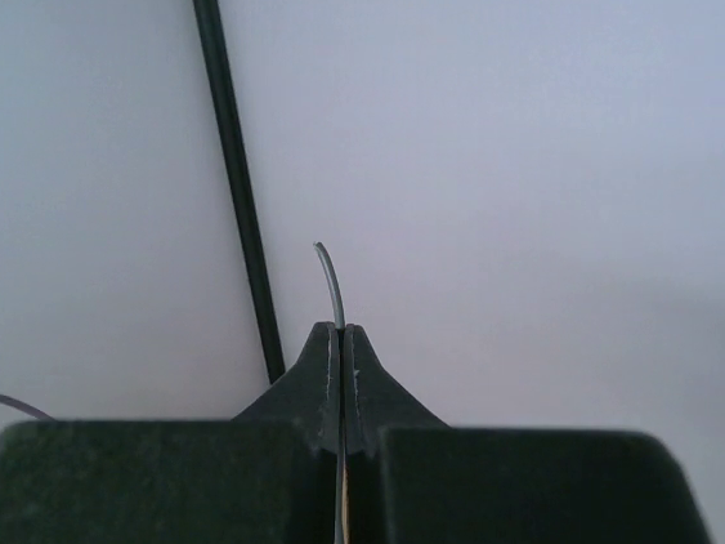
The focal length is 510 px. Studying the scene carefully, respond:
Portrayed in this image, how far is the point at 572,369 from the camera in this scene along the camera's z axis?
0.55 m

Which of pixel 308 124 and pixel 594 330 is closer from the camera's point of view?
pixel 594 330

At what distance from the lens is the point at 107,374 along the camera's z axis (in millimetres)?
778

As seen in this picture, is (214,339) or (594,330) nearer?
(594,330)

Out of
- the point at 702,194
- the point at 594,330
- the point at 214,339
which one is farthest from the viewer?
the point at 214,339

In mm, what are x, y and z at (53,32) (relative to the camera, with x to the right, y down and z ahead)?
(-400, -308, 630)

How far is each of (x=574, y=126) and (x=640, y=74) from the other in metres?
0.07

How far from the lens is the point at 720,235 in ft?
1.33

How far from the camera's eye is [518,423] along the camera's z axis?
642 millimetres

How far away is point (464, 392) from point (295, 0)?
1.849 feet

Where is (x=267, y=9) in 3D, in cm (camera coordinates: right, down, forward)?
(-13.4, -36.1, 68.3)

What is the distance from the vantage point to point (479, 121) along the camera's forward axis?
1.706 feet

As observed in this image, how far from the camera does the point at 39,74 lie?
2.064 feet

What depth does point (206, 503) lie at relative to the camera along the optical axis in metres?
0.03

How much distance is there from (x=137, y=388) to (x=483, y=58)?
0.72 meters

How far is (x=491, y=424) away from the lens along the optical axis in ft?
2.22

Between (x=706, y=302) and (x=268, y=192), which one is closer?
(x=706, y=302)

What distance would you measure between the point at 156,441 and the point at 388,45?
0.60 m

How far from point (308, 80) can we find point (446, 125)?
0.760 ft

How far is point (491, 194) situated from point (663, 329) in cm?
21.1

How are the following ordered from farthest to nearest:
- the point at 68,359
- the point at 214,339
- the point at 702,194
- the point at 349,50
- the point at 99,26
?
the point at 214,339 > the point at 68,359 > the point at 99,26 > the point at 349,50 > the point at 702,194

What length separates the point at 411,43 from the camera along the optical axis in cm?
54.5

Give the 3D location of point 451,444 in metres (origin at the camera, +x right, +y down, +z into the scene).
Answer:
(0.006, 0.011, 0.033)
